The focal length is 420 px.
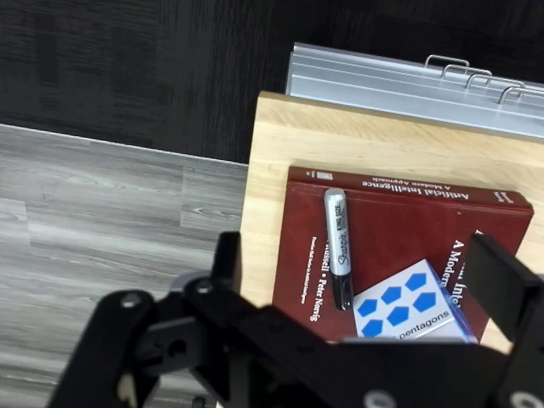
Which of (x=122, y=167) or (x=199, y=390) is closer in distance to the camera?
(x=122, y=167)

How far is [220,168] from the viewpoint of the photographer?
4.448 ft

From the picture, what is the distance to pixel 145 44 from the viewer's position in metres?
1.197

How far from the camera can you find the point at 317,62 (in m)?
0.769

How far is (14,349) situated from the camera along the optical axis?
180.5 cm

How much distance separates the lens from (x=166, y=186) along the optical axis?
1.398 metres

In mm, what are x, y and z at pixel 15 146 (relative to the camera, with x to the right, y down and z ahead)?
(-837, -188, 1371)

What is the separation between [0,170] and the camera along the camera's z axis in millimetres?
1414

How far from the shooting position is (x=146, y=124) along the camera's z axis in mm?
1306

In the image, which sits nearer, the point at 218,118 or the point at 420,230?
the point at 420,230

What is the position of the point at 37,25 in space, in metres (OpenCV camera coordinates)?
(-0.669, -0.509, 1.196)

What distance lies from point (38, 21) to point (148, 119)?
0.392 metres

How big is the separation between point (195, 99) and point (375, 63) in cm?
58.0

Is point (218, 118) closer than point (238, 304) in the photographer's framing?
No

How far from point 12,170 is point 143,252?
20.00 inches

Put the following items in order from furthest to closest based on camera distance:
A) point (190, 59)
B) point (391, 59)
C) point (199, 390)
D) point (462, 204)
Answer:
1. point (199, 390)
2. point (190, 59)
3. point (391, 59)
4. point (462, 204)

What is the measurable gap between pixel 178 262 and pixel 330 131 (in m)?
1.223

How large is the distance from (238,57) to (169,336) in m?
1.174

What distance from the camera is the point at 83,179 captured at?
140.8 cm

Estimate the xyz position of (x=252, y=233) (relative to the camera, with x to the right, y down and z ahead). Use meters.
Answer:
(-0.022, 0.034, 0.473)

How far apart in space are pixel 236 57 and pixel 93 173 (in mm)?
619

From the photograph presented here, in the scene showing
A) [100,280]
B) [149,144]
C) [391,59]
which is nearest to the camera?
[391,59]

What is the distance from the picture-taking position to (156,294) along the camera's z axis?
1611mm
